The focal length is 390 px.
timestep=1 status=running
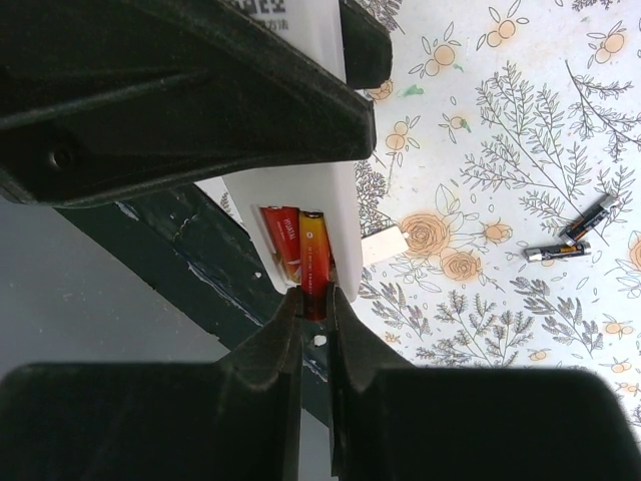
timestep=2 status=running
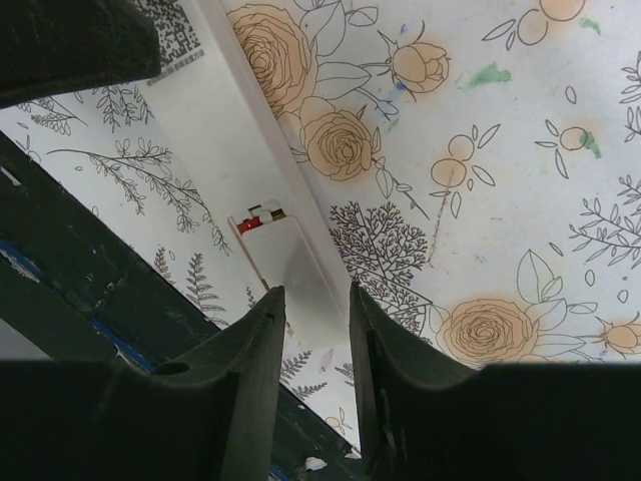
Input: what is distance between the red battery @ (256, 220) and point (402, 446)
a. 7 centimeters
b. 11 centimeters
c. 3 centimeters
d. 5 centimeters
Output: b
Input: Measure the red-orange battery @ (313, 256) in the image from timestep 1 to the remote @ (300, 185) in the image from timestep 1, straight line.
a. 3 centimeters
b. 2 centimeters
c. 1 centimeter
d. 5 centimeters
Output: a
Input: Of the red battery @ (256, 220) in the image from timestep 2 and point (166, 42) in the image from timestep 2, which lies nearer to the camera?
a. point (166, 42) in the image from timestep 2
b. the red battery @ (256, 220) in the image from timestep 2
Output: a
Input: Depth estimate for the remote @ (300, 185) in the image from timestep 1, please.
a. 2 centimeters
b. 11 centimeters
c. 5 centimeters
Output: b
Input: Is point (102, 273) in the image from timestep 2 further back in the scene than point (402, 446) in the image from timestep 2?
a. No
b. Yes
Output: b
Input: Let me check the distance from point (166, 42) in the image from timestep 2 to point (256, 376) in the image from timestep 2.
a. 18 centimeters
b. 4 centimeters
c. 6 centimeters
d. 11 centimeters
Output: d
